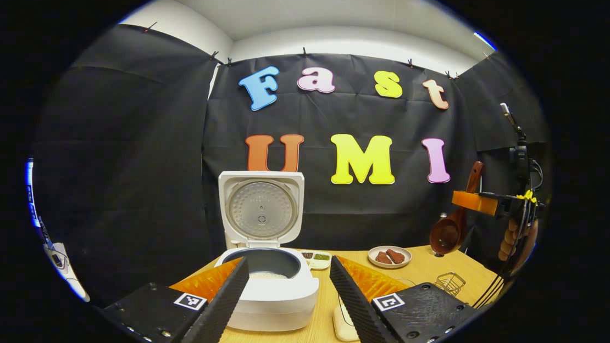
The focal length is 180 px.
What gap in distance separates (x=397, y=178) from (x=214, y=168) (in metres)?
1.003

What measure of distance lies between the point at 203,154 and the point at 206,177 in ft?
0.504

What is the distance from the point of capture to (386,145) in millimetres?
880

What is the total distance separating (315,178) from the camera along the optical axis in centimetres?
89.0

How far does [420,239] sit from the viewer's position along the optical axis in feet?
2.601

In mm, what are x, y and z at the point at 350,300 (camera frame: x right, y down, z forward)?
(31, 92, 80)

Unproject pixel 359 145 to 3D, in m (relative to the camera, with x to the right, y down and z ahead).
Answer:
(0.288, -0.159, 0.895)

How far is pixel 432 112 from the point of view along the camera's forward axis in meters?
0.836

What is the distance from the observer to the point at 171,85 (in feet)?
2.046

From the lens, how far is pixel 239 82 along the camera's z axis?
952 mm

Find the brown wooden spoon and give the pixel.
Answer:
(448, 233)

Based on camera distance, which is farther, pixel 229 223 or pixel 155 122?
pixel 155 122

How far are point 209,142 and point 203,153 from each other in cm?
8.2

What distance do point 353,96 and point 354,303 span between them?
1.060 meters

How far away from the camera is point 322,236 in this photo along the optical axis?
0.844m

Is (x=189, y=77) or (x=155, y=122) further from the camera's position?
(x=189, y=77)

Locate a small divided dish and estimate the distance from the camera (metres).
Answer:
(314, 256), 0.655 metres

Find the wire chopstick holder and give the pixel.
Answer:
[449,282]

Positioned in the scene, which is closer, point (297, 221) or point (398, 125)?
point (297, 221)

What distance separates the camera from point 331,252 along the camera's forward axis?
2.348 feet

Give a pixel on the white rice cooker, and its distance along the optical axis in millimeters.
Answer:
[269,298], 185 millimeters
